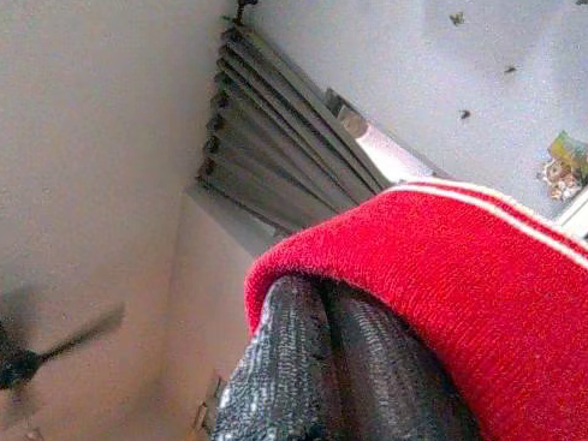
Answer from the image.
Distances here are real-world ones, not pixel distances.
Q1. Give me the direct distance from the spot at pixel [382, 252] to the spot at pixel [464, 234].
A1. 1.6 cm

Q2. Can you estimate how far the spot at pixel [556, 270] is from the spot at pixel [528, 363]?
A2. 1.9 cm

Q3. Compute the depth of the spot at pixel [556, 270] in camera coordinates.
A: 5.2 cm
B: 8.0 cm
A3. B

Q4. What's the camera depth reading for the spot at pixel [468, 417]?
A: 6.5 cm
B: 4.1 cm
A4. A

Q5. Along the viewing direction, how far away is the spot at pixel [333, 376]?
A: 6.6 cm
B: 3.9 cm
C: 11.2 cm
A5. A

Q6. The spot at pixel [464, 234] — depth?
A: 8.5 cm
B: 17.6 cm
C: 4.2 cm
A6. A

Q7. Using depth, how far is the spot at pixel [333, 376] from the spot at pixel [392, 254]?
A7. 2.5 cm

